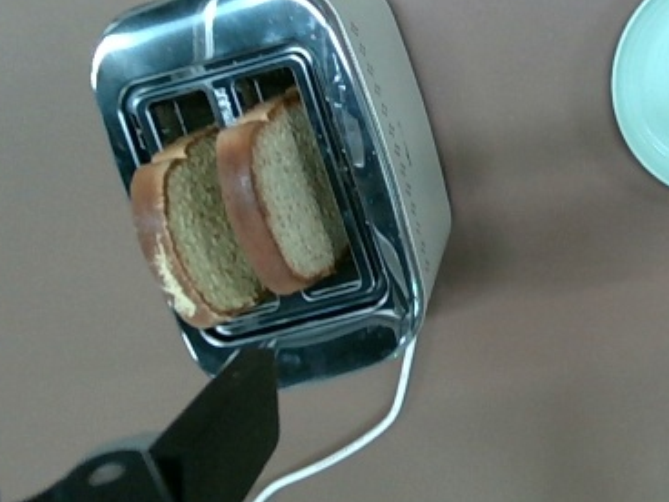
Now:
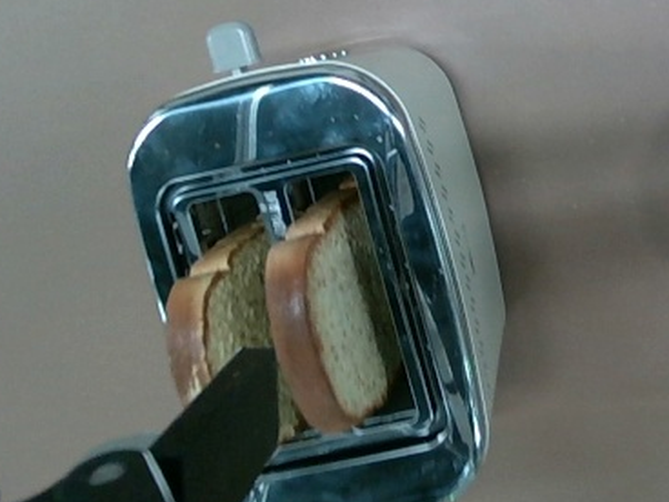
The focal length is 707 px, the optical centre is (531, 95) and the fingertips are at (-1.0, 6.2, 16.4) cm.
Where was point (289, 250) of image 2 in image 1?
[236, 132]
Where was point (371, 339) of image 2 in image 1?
[317, 218]
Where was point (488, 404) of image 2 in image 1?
[425, 275]
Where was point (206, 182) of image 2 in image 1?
[162, 83]
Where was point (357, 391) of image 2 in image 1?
[304, 257]
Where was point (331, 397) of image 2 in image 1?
[279, 257]
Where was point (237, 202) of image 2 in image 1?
[194, 109]
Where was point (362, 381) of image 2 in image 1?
[309, 250]
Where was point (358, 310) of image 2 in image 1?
[303, 192]
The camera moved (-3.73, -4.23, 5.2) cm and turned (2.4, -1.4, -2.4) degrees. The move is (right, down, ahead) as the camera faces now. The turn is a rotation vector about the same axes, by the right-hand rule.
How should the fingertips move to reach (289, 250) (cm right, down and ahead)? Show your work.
In image 1: (236, 132)
Lens distortion: small
Corrected for the turn = (236, 132) rotated by (-2.4, 1.4, 2.4) degrees = (253, 149)
Shift in y = 149 - 250 = -101 px
Pixels from centre = 149 - 95 = 54 px
Depth = (focal length · move down - pixels from centre · move ahead) / shift = (707 · (-4.23) - 54 · 5.2) / (-101) = (-2990.61 - 280.8) / (-101) = -3271.41 / (-101) = 32.4 cm
Right of the camera = (x - centre x) · depth / focal length = (289 - 531) · 32.4 / 707 = -11.1 cm
Down from the camera = (y - centre y) · depth / focal length = (250 - 95) · 32.4 / 707 = 7.1 cm
From the fingertips = (right, down, depth) - fingertips = (-11.1, 7.1, 32.4) - (-1.0, 6.2, 16.4) = (-10.1, 0.9, 16.0) cm
Between the fingers? no
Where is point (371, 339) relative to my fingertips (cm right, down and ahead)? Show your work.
In image 1: (317, 218)
Lens distortion: small
Corrected for the turn = (317, 218) rotated by (-2.4, 1.4, 2.4) degrees = (329, 239)
Shift in y = 239 - 339 = -100 px
Pixels from centre = 239 - 95 = 144 px
Depth = (focal length · move down - pixels from centre · move ahead) / shift = (707 · (-4.23) - 144 · 5.2) / (-100) = (-2990.61 - 748.8) / (-100) = -3739.41 / (-100) = 37.4 cm
Right of the camera = (x - centre x) · depth / focal length = (371 - 531) · 37.4 / 707 = -8.5 cm
Down from the camera = (y - centre y) · depth / focal length = (339 - 95) · 37.4 / 707 = 12.9 cm
From the fingertips = (right, down, depth) - fingertips = (-8.5, 12.9, 37.4) - (-1.0, 6.2, 16.4) = (-7.5, 6.7, 21.0) cm
Between the fingers? no
